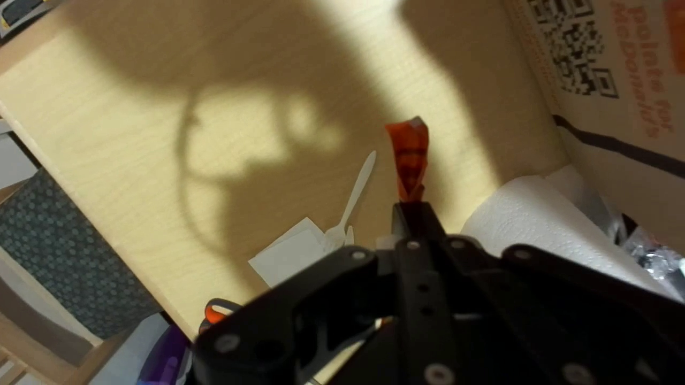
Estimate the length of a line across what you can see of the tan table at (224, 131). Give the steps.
True size ≈ 51.3 cm
Opposite edges: (68, 193), (508, 20)
Apparent size = √((508 − 68)² + (193 − 20)²) = 473 px
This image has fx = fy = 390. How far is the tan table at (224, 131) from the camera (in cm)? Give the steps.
Depth = focal length × true size ÷ apparent size = 390 × 51.3 ÷ 473 = 42.3 cm
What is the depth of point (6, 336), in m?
0.879
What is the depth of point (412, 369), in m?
0.071
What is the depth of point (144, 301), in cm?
88.8
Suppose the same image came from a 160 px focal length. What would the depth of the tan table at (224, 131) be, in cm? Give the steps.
Depth = focal length × true size ÷ apparent size = 160 × 51.3 ÷ 473 = 17.4 cm
